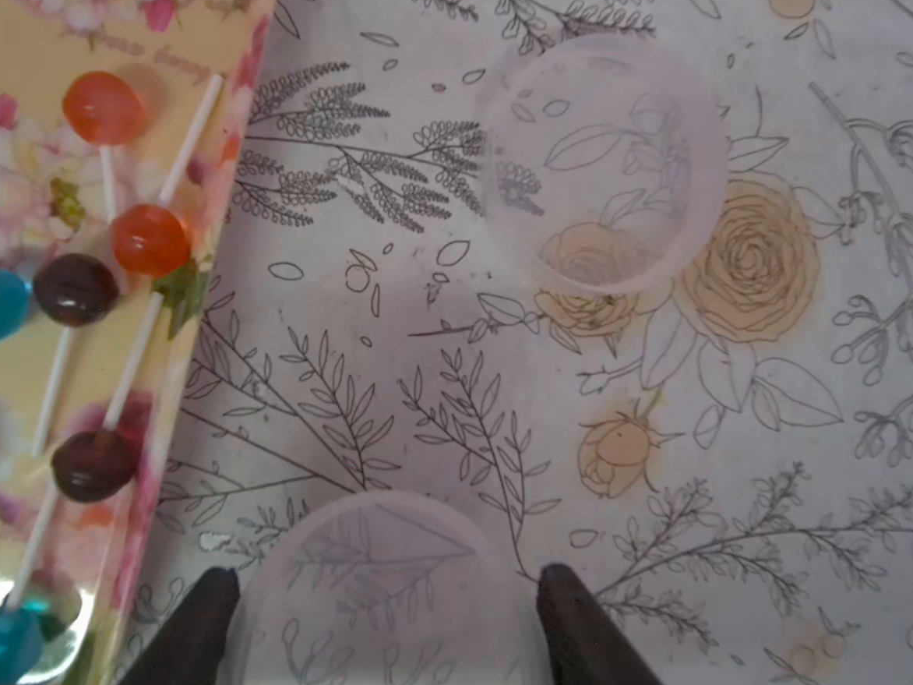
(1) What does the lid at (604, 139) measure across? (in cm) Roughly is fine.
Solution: roughly 6 cm
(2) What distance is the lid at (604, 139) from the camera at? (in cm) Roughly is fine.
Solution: roughly 13 cm
